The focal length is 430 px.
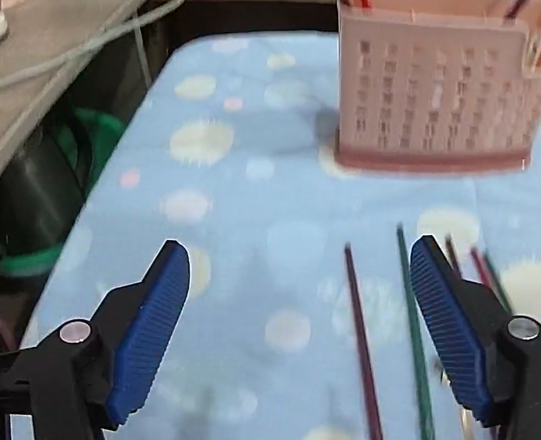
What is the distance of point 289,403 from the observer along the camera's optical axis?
25.3 cm

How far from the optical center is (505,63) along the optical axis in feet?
0.882

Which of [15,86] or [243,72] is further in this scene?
[243,72]

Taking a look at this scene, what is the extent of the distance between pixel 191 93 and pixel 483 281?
0.352m

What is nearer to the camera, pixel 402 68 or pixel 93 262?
pixel 402 68

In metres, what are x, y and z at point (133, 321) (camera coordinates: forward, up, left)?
(0.087, -0.022, 0.029)

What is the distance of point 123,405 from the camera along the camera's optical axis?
73 mm

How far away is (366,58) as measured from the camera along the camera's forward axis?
28.9 cm

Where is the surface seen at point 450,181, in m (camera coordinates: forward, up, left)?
(0.350, 0.029, -0.155)

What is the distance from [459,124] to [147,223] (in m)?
0.267

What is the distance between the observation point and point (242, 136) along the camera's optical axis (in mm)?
410

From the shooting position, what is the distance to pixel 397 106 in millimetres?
316

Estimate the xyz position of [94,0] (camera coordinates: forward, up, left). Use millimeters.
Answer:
(496, 284, 246)

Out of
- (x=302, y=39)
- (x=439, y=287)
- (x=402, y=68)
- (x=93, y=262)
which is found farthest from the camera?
(x=302, y=39)

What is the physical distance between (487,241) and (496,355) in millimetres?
266

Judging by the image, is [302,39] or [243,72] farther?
[302,39]

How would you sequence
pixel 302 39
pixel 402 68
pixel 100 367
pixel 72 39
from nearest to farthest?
1. pixel 100 367
2. pixel 402 68
3. pixel 72 39
4. pixel 302 39

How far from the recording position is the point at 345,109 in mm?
332

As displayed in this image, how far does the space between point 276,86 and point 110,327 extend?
0.412 meters

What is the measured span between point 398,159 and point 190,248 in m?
0.188

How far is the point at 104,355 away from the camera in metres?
0.078

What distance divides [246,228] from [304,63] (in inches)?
9.78

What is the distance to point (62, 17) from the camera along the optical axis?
469mm
